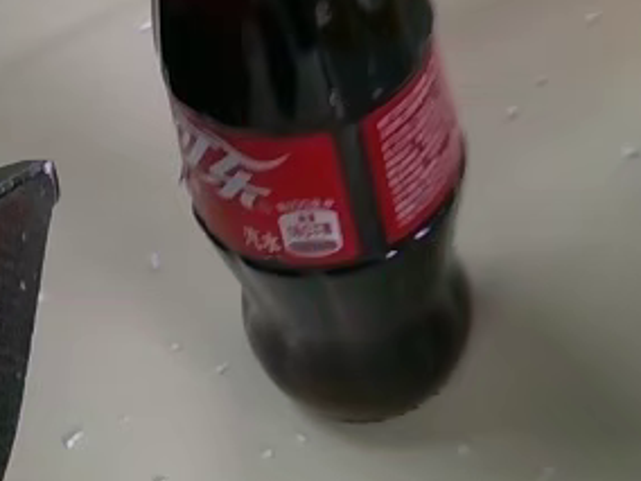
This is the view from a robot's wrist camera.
In the comparison between point (256, 14) and point (82, 10), the closer to the camera is point (256, 14).
Out of point (37, 256) and point (310, 418), the one further from the camera is point (310, 418).
Point (366, 473) has a depth from the camera of 22 cm.
